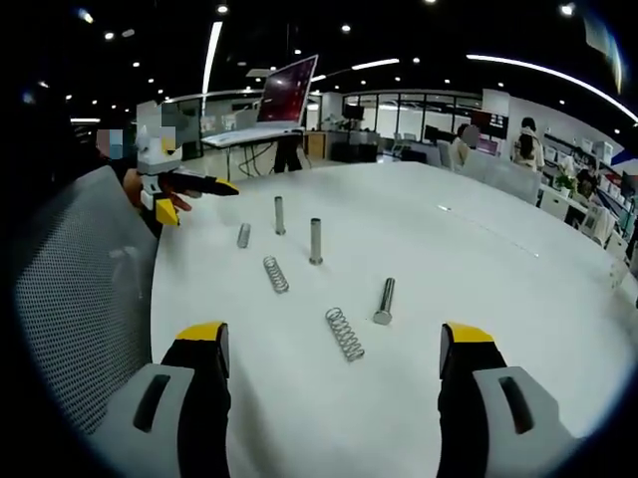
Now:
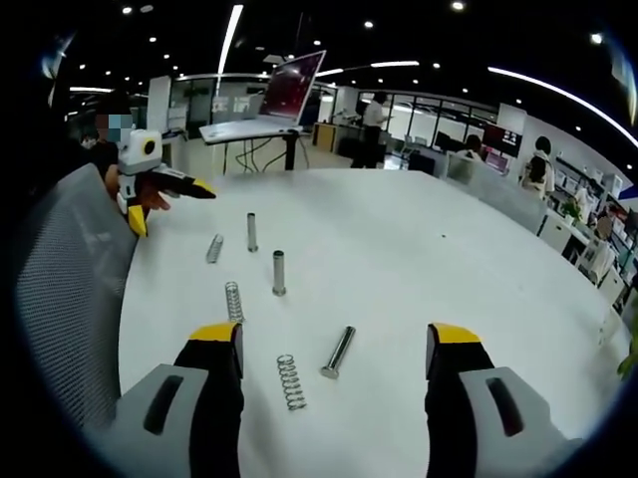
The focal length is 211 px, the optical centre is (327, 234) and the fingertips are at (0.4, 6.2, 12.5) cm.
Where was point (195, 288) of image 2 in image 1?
[231, 269]
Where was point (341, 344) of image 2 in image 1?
[387, 291]
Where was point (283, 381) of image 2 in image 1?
[337, 333]
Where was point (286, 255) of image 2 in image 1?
[321, 223]
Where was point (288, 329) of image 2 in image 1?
[331, 288]
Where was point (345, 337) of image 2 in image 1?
[388, 286]
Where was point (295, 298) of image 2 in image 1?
[332, 264]
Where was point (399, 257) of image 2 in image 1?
[415, 227]
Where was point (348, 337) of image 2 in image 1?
[390, 285]
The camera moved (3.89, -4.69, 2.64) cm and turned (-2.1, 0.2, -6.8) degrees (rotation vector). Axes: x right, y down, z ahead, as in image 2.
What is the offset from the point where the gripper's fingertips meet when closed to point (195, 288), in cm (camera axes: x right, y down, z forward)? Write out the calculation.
Match in image 1: (231, 269)
Lens distortion: too large to triangulate
Depth ≈ 22.2 cm
Right of the camera ≈ -16.5 cm
Down from the camera ≈ 6.7 cm
From the fingertips = (right, down, depth) - fingertips = (-16.5, 6.7, 22.2) - (0.4, 6.2, 12.5) = (-16.9, 0.5, 9.7) cm
Would the fingertips close on that exact spot? no
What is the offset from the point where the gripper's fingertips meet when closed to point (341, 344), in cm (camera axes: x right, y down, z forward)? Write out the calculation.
Match in image 1: (387, 291)
Lens distortion: too large to triangulate
Depth ≈ 18.6 cm
Right of the camera ≈ 1.4 cm
Down from the camera ≈ 10.7 cm
From the fingertips = (right, down, depth) - fingertips = (1.4, 10.7, 18.6) - (0.4, 6.2, 12.5) = (1.0, 4.5, 6.1) cm
Would the fingertips close on that exact spot? no
